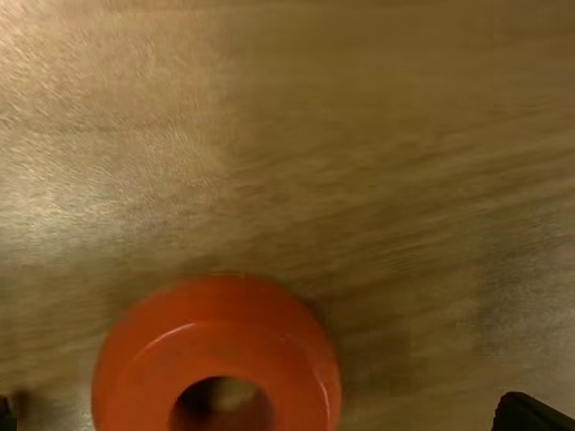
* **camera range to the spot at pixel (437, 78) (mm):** 96
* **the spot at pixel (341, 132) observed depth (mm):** 95
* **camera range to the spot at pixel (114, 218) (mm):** 90
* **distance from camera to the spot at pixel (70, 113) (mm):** 86
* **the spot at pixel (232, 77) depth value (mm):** 90
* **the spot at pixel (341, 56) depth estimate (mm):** 92
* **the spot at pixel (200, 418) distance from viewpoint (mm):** 94
